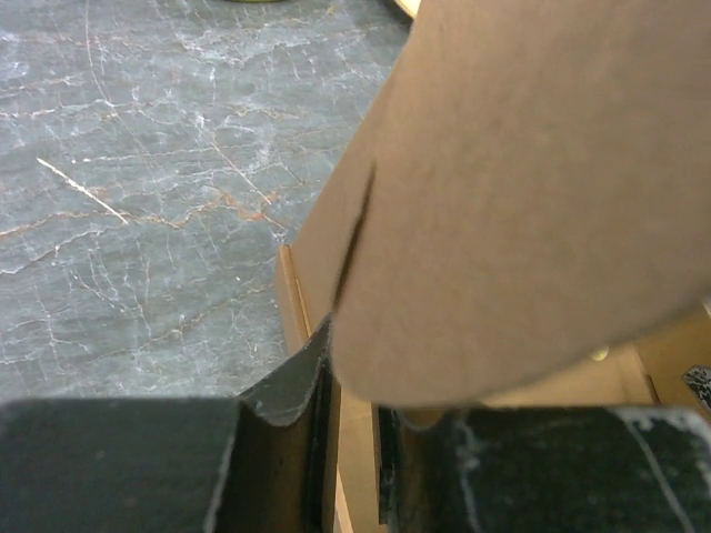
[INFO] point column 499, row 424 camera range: 3 cm
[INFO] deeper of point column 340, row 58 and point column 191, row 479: point column 340, row 58
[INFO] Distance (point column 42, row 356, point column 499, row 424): 27 cm
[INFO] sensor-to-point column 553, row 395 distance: 30 cm
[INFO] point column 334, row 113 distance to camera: 33 cm
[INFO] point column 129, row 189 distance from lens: 27 cm
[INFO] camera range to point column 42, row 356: 23 cm
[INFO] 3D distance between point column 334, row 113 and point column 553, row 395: 26 cm
